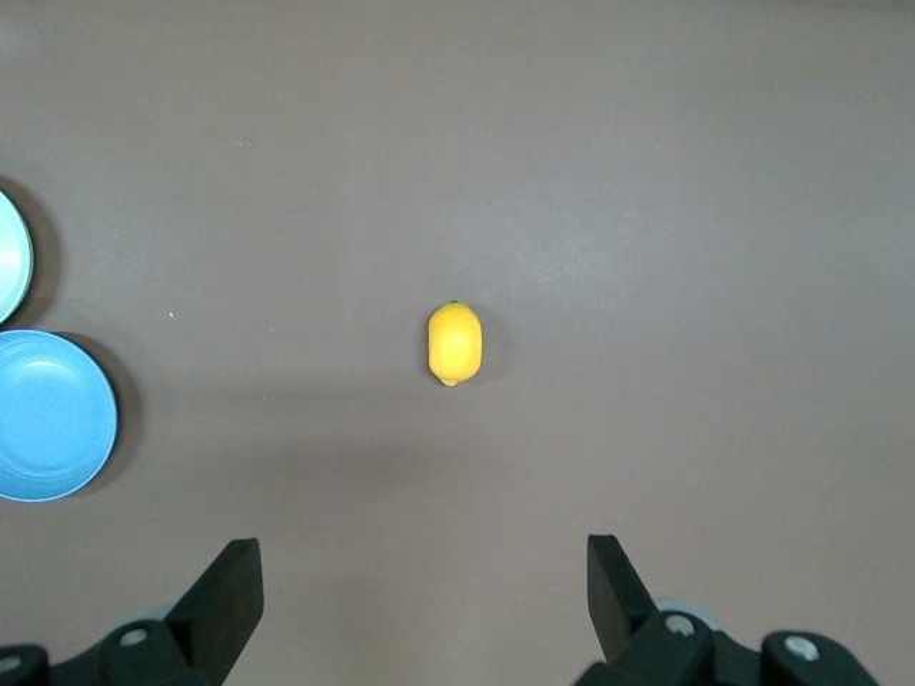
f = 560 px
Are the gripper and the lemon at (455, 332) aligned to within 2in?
yes
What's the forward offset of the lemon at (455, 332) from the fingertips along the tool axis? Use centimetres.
approximately 41.4cm
